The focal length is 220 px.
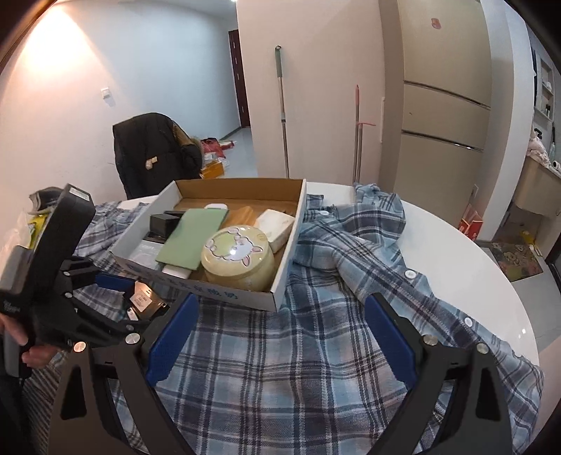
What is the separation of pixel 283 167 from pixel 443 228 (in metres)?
1.441

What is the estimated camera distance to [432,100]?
2.154 ft

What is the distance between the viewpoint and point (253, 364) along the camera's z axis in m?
0.162

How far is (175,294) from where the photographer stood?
0.225m

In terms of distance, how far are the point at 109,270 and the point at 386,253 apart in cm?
39.1

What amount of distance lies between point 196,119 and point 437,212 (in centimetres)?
304.5

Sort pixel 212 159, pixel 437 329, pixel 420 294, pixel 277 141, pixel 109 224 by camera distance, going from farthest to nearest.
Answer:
pixel 212 159, pixel 277 141, pixel 109 224, pixel 420 294, pixel 437 329

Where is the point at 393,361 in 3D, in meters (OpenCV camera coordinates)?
(0.048, 0.055, 0.071)

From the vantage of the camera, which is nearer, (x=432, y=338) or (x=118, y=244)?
(x=432, y=338)

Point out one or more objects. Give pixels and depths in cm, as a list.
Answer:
- shirt (351,245): 23.1 cm
- cardboard box (281,284): 19.1 cm
- black coat (154,151): 118.4 cm
- round white table (456,252): 23.3 cm

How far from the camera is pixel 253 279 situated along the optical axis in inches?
7.55

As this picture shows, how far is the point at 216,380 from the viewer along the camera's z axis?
149mm

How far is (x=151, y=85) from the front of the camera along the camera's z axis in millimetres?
1640

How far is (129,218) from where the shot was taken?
0.356 metres

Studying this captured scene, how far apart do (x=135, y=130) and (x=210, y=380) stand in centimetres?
152.7

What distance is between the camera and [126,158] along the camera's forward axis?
113.3 cm

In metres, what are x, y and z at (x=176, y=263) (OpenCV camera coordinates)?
(-0.120, 0.035, 0.230)

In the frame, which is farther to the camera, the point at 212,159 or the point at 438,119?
the point at 212,159
